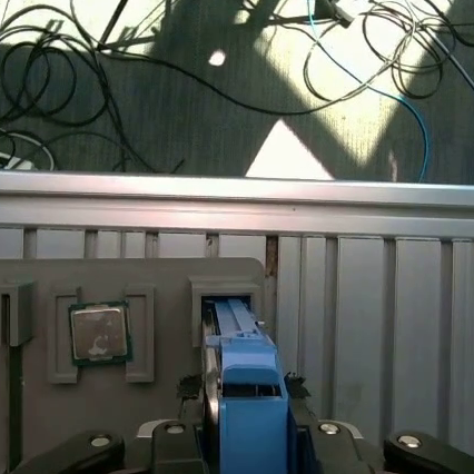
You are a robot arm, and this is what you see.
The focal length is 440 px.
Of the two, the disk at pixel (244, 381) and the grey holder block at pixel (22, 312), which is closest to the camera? The disk, by the look of it.
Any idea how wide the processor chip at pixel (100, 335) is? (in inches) Roughly 1.4 in.
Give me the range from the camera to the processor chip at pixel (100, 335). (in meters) 0.267 m.
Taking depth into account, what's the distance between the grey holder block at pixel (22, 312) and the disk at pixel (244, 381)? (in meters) About 0.173 m, straight-line.
